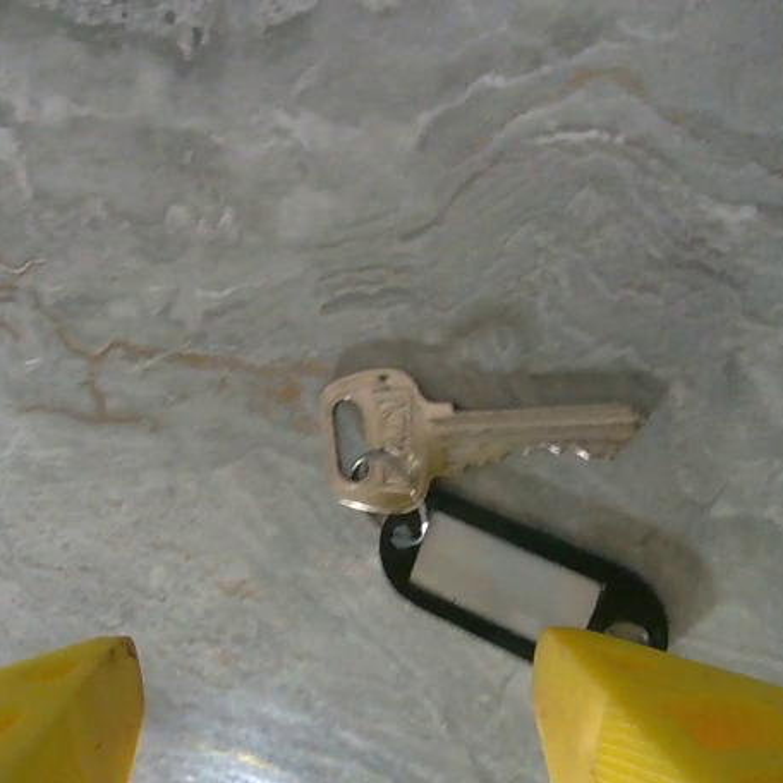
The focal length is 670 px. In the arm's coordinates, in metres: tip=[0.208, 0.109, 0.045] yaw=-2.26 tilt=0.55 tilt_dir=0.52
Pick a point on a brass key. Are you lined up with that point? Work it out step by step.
Brass key: pixel (467, 440)
Where the gripper would land: (422, 572)
Error right in the picture ≈ 0.007 m
Error up in the picture ≈ 0.025 m
Picture right, in the arm's axes = (cos(yaw), sin(yaw)) = (cos(-2.26), sin(-2.26)) = (-0.636, -0.772)
Picture up, in the arm's axes = (-sin(yaw), cos(yaw)) = (0.772, -0.636)
Move = error right × picture right + error up × picture up = 0.007 × (-0.636, -0.772) + 0.025 × (0.772, -0.636) = (0.015, -0.021) m
Goal = tip + move = (0.208, 0.109) + (0.015, -0.021) = (0.223, 0.088) m
Distance to move = √(0.015² + (-0.021)²) = 0.026 m
Lined up (within 0.02 m)? 0.026 ≥ 0.02, so no
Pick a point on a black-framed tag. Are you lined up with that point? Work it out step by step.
Black-framed tag: pixel (522, 586)
Where the gripper would land: (422, 572)
Error right in the picture ≈ 0.017 m
Error up in the picture ≈ 0.001 m
Picture right, in the arm's axes = (cos(yaw), sin(yaw)) = (cos(-2.26), sin(-2.26)) = (-0.636, -0.772)
Picture up, in the arm's axes = (-sin(yaw), cos(yaw)) = (0.772, -0.636)
Move = error right × picture right + error up × picture up = 0.017 × (-0.636, -0.772) + 0.001 × (0.772, -0.636) = (-0.010, -0.014) m
Goal = tip + move = (0.208, 0.109) + (-0.010, -0.014) = (0.198, 0.095) m
Distance to move = √((-0.010)² + (-0.014)²) = 0.017 m
Lined up (within 0.02 m)? 0.017 < 0.02, so yes
